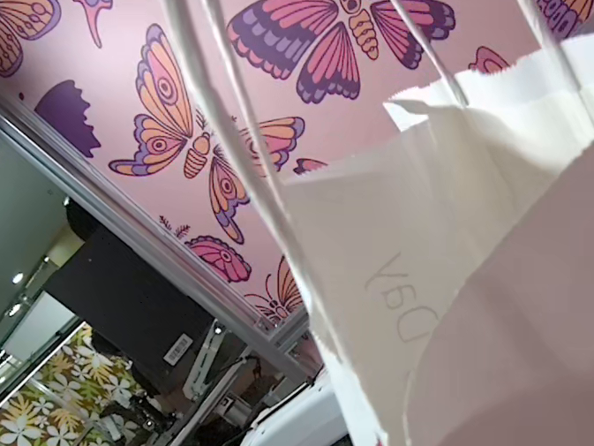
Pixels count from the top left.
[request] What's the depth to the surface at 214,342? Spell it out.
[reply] forty-three inches
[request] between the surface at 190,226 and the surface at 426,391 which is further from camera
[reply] the surface at 190,226
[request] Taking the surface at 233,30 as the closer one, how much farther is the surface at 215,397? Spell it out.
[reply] eleven inches
